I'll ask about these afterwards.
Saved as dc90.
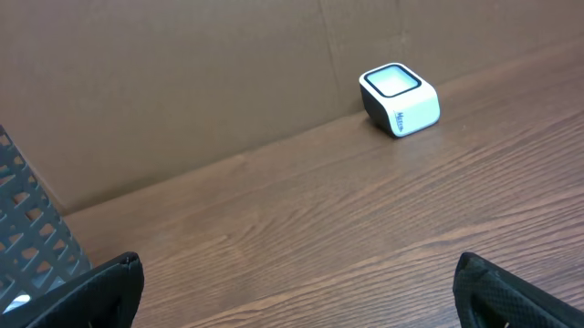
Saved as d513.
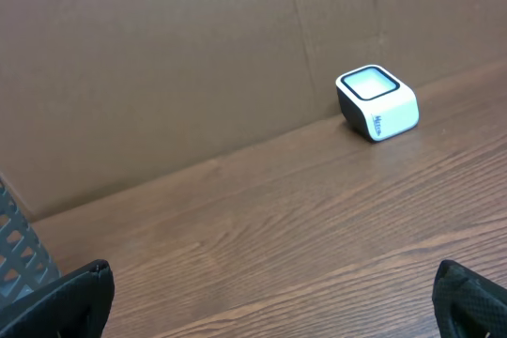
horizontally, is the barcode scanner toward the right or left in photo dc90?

Right

